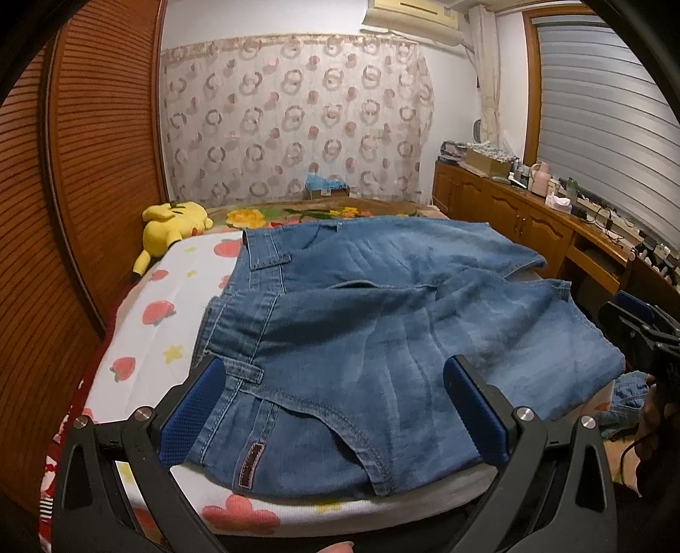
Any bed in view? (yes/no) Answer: Yes.
